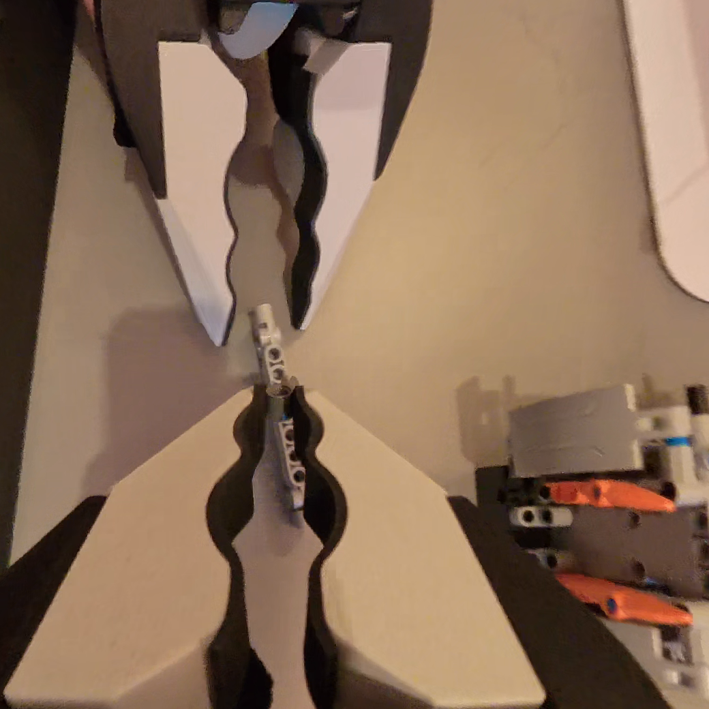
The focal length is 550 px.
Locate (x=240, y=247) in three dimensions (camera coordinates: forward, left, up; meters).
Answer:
(0.246, 0.053, 0.043)

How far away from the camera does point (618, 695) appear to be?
6.3 cm

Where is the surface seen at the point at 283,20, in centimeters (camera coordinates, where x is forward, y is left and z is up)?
(18.0, 2.4, 9.5)

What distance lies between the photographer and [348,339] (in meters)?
0.246

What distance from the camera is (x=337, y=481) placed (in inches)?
3.78

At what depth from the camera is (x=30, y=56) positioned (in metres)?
0.228

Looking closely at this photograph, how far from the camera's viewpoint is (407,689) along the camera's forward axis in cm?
6.0

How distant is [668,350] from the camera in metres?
0.281

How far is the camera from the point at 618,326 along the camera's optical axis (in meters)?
0.279

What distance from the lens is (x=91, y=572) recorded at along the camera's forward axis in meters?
0.070

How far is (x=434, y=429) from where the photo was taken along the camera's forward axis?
0.245 m
